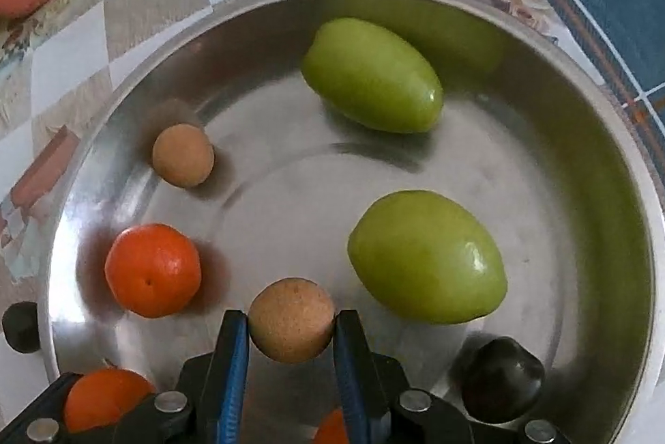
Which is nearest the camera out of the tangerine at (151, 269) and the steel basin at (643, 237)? The steel basin is nearer the lens.
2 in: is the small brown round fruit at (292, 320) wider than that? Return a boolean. false
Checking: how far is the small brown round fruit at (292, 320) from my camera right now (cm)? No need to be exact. Approximately 11 cm.
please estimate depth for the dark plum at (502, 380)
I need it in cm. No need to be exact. The depth is 11 cm.
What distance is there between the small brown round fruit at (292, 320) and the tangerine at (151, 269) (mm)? Approximately 61 mm.
